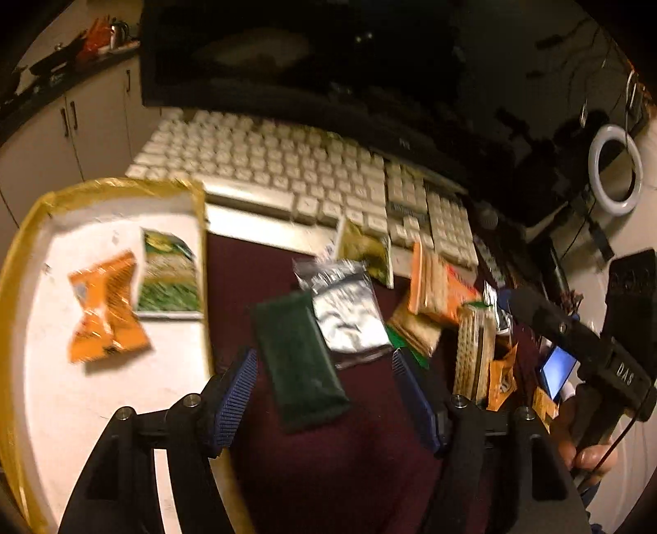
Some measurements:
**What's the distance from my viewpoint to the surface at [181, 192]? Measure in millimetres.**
181 millimetres.

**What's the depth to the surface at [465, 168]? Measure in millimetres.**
314 millimetres.

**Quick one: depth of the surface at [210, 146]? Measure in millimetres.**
219 millimetres.

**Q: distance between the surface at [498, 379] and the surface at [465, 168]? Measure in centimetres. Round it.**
30 centimetres.

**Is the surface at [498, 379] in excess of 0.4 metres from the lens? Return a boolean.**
False

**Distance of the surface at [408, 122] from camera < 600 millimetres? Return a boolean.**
True

